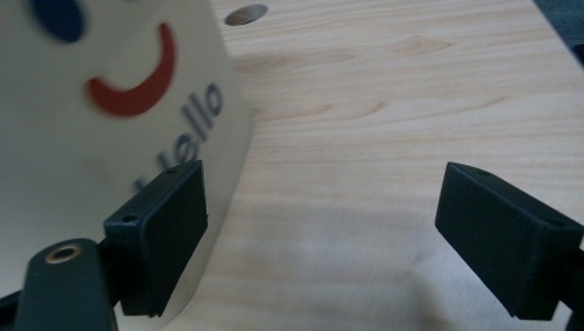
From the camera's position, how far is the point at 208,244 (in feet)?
0.471

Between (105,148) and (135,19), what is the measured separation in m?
0.042

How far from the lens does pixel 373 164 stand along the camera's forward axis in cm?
15.7

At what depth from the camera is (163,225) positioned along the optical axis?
0.230 feet

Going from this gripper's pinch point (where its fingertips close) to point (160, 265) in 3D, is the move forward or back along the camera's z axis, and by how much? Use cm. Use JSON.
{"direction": "back", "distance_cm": 4.4}

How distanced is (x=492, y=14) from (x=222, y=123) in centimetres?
21.7

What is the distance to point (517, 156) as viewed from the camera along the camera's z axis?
14.2cm

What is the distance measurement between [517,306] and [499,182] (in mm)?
30

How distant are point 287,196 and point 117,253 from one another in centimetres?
9.9

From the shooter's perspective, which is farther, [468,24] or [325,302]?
[468,24]

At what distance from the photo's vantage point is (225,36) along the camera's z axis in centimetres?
29.9

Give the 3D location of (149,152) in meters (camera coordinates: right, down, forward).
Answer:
(-0.046, -0.005, 0.098)

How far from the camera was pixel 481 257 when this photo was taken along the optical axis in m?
0.077

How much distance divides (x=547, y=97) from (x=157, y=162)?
196 mm

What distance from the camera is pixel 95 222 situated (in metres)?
0.083

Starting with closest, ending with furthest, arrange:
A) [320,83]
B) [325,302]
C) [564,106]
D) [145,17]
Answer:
[145,17] → [325,302] → [564,106] → [320,83]

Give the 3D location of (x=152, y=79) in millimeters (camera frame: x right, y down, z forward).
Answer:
(-53, -33, 114)

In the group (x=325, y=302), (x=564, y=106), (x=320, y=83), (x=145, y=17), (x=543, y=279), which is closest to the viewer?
(x=543, y=279)

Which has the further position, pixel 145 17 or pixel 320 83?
pixel 320 83

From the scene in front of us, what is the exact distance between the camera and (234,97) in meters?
0.174

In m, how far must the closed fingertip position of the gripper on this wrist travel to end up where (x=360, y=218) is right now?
0.039

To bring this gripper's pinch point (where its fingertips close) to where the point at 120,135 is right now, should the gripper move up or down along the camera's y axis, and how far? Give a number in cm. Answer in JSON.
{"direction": "up", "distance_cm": 1.8}

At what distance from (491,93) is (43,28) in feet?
0.669

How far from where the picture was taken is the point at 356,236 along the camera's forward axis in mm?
134

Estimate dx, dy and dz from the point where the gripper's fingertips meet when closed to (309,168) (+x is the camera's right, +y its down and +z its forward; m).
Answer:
(0.001, -0.007, 0.052)

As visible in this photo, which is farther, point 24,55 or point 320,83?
point 320,83

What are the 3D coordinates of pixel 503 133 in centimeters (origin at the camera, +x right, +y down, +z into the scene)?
(10.9, -1.7, 15.2)
